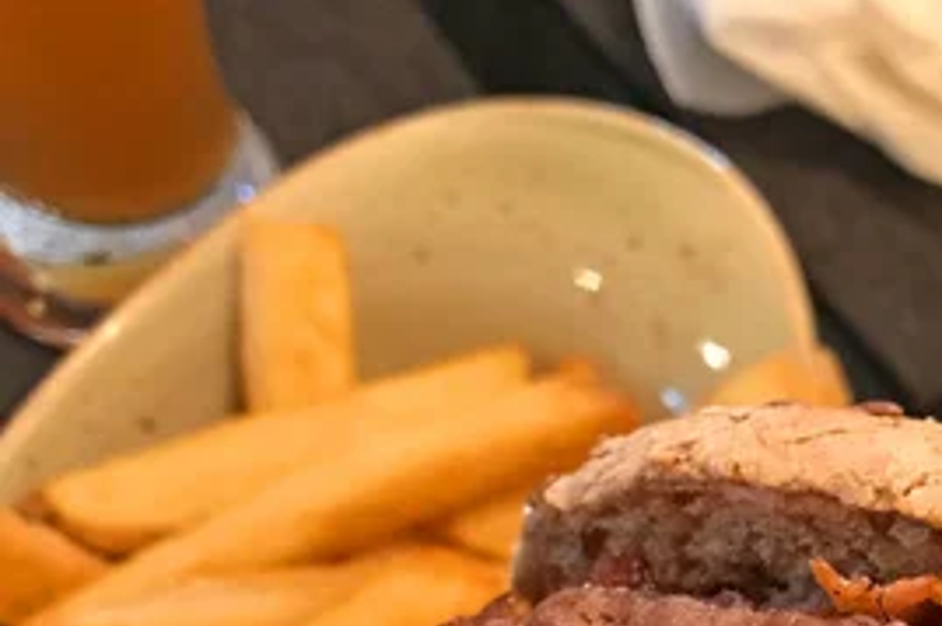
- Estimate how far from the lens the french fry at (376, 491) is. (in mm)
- 415 millimetres.
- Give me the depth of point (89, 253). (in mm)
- 465 millimetres.
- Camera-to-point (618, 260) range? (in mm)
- 466 millimetres.
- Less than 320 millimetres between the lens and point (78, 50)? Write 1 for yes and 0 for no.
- 0
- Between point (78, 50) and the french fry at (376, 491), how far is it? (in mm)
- 73 millimetres.
